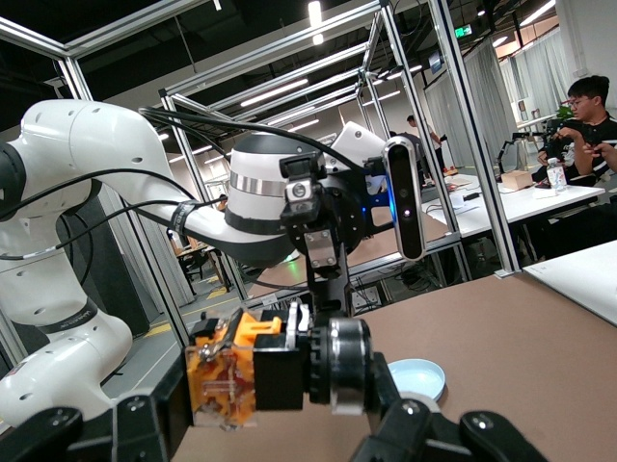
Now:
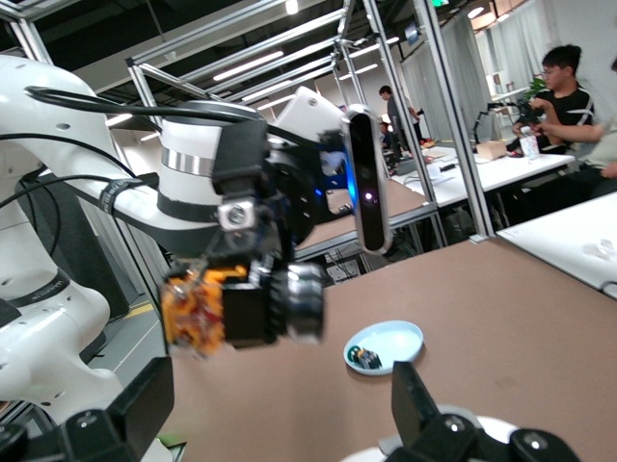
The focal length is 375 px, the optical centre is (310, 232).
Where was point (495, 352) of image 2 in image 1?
[521, 400]
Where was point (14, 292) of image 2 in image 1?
[45, 320]
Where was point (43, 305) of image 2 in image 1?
[70, 334]
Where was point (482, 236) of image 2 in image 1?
[507, 271]
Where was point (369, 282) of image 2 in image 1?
[390, 314]
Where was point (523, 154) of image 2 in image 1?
[549, 185]
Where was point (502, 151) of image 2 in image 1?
[528, 181]
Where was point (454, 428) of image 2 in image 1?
on the gripper
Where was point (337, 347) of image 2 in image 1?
hidden
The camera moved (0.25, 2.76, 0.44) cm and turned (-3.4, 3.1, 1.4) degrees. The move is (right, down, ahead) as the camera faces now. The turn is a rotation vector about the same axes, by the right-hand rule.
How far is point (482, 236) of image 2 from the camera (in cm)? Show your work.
In image 1: (507, 271)
Lens distortion: small
With the camera's turn undone = (507, 271) rotated by (3.4, -3.1, -1.4) degrees = (482, 243)
Disparity in y = 243 − 236 = 7 px, too small to triangulate
Depth ≈ 128.5 cm
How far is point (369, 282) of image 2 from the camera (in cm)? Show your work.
In image 1: (390, 314)
Lens distortion: small
With the camera's turn undone = (390, 314) rotated by (3.4, -3.1, -1.4) degrees = (370, 289)
Disparity in y = 289 − 282 = 7 px, too small to triangulate
Depth ≈ 126.5 cm
